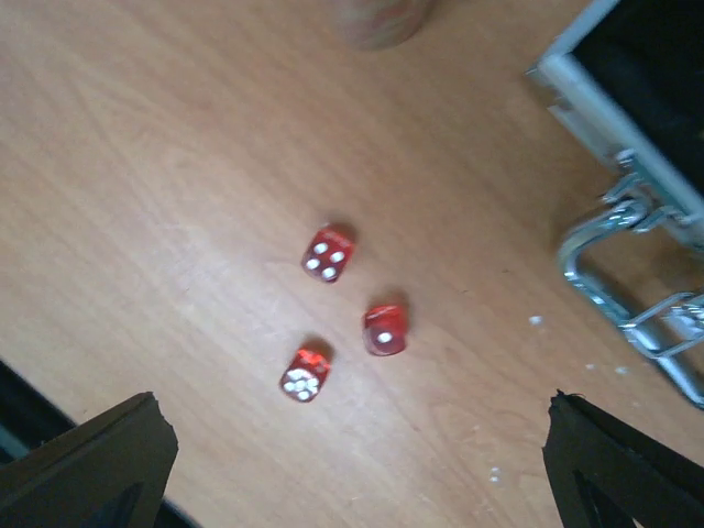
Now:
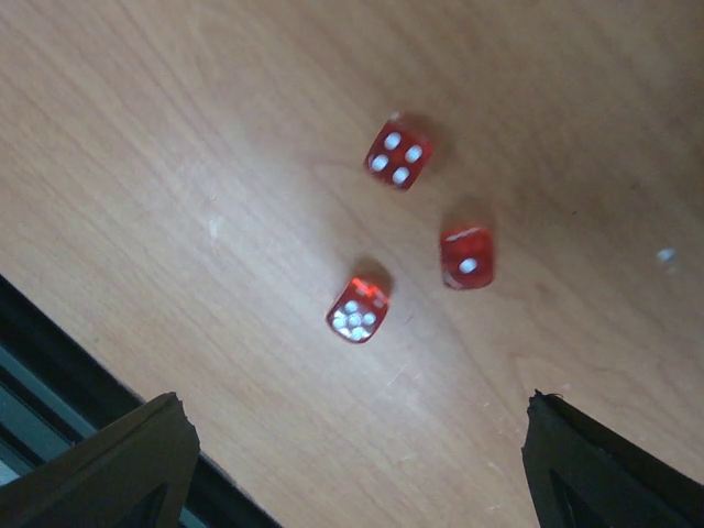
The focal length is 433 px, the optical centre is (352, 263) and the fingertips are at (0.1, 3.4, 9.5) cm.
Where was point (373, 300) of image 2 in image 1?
[316, 366]
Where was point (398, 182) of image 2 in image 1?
[327, 277]
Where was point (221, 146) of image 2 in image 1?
[192, 250]
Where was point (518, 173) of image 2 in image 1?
[421, 263]
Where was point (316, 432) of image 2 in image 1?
[277, 481]
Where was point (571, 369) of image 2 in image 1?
[478, 413]
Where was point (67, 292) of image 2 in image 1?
[60, 371]
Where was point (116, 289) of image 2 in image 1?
[103, 367]
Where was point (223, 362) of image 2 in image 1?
[196, 424]
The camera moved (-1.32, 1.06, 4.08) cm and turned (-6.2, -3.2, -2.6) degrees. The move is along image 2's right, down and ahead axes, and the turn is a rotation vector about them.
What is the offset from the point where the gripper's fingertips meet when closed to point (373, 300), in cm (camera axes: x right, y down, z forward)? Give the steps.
Same point in image 1: (316, 366)
Lens distortion: small
Corrected for the turn = (316, 366) rotated by (6.2, 3.2, 2.6) degrees = (337, 316)
Parallax in x = 337 - 373 = -36 px
Pixels from centre = 337 - 352 = -15 px
Depth = (focal length × move right - pixels from centre × move ahead) / parallax = (433 × (-1.32) - (-15) × 4.08) / (-36) = (-571.56 - (-61.2)) / (-36) = -510.36 / (-36) = 14.2 cm
Right of the camera = (x - centre x) × depth / focal length = (373 - 352) × 14.2 / 433 = 0.7 cm
Down from the camera = (y - centre y) × depth / focal length = (300 - 263) × 14.2 / 433 = 1.2 cm
From the fingertips = (right, down, depth) - fingertips = (0.7, 1.2, 14.2) - (0.1, 3.4, 9.5) = (0.6, -2.2, 4.7) cm
If I closed now, would that point be between the fingertips? no
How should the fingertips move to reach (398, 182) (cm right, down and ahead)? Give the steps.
Same point in image 1: (327, 277)
Lens distortion: small
Corrected for the turn = (327, 277) rotated by (6.2, 3.2, 2.6) degrees = (352, 229)
Parallax in y = 229 - 182 = 47 px
Pixels from centre = 229 - 263 = -34 px
Depth = (focal length × move down - pixels from centre × move ahead) / parallax = (433 × 1.06 - (-34) × 4.08) / 47 = (458.98 - (-138.72)) / 47 = 597.7 / 47 = 12.7 cm
Right of the camera = (x - centre x) × depth / focal length = (398 - 352) × 12.7 / 433 = 1.3 cm
Down from the camera = (y - centre y) × depth / focal length = (182 - 263) × 12.7 / 433 = -2.4 cm
From the fingertips = (right, down, depth) - fingertips = (1.3, -2.4, 12.7) - (0.1, 3.4, 9.5) = (1.2, -5.8, 3.2) cm
If I closed now, would that point be between the fingertips? no
